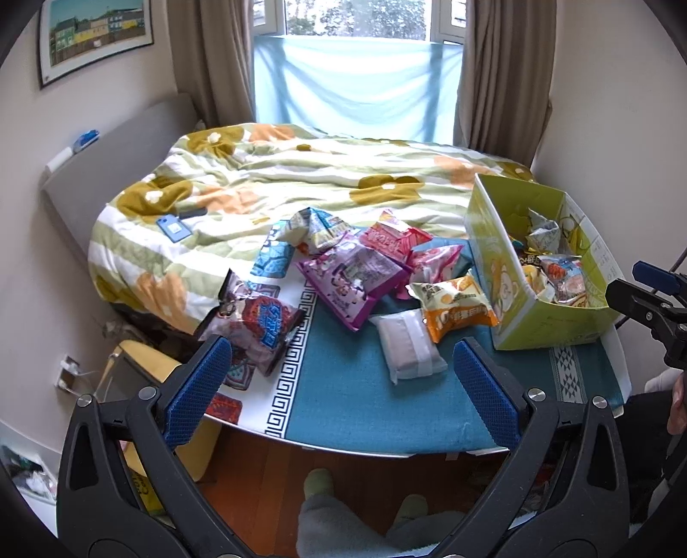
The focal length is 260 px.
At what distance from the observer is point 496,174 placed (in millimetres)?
971

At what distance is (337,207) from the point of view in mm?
880

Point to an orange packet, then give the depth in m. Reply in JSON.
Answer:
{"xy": [455, 301], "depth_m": 0.333}

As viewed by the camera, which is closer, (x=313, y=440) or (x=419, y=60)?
(x=313, y=440)

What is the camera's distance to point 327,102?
129.6 cm

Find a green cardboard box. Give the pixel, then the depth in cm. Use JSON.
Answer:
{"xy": [503, 275], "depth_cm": 31.9}

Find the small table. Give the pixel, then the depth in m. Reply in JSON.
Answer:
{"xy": [344, 444], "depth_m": 0.261}

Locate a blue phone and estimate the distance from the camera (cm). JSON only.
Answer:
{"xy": [174, 228], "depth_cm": 79.1}

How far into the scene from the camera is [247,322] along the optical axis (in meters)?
0.301

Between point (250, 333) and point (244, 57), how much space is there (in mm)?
1402

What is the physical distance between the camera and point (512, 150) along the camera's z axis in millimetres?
1226

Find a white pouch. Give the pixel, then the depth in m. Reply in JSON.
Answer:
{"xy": [406, 350], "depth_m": 0.317}

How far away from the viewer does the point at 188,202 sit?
2.799 ft

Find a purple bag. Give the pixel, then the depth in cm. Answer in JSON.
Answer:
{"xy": [352, 277], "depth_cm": 37.3}

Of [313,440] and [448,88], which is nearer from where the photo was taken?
[313,440]

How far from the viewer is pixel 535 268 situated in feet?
1.060

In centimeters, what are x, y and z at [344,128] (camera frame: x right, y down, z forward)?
(0.6, -78.6, 139.2)

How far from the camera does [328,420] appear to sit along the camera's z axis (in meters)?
0.284

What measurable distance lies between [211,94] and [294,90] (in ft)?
1.551

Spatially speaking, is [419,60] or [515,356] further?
[419,60]

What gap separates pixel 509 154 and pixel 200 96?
180.1 cm

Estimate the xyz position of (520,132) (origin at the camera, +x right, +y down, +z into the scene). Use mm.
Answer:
(1011, -751, 1129)

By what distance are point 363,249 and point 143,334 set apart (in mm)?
1139
